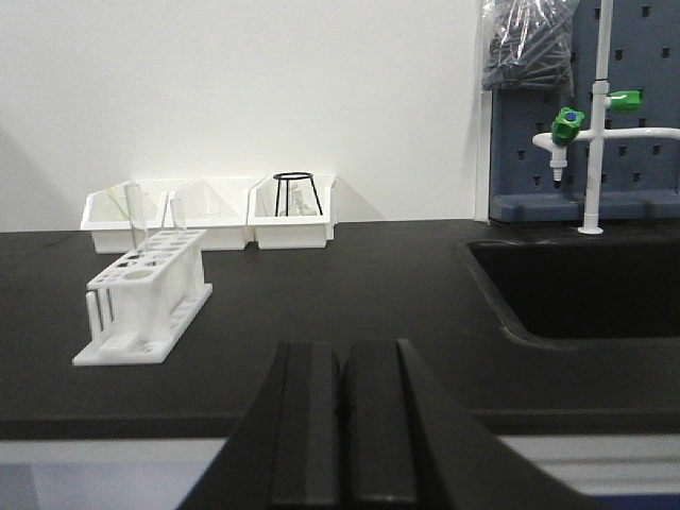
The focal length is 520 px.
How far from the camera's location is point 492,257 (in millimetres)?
984

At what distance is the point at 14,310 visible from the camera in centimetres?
75.6

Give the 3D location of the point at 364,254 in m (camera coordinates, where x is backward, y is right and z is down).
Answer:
(-0.954, 0.045, 0.030)

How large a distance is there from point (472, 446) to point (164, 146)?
1206mm

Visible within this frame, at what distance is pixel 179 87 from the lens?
1152mm

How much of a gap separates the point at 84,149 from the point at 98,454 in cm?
87.1

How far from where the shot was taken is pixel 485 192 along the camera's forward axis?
1.173 meters

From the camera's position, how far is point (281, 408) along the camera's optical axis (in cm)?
9.3

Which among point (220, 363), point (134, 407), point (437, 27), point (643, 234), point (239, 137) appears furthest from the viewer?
point (239, 137)

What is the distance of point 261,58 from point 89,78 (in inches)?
14.92

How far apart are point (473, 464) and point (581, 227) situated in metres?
1.081

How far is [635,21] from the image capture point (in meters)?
1.057

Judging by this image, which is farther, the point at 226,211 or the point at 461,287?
the point at 226,211

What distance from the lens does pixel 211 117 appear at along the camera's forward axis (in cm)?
116.7

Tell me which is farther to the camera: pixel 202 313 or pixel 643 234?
pixel 643 234

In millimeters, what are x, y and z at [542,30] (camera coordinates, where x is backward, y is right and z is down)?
(-1021, 389, -400)

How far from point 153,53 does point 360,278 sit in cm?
70.3

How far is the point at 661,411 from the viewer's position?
461 millimetres

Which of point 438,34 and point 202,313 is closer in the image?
point 202,313

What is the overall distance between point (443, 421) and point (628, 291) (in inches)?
40.74

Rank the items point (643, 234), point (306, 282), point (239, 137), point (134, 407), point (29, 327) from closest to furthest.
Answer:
point (134, 407) < point (29, 327) < point (306, 282) < point (643, 234) < point (239, 137)

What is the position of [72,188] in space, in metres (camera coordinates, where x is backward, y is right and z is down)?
(-1.218, -0.615, -0.114)

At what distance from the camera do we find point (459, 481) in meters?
0.070
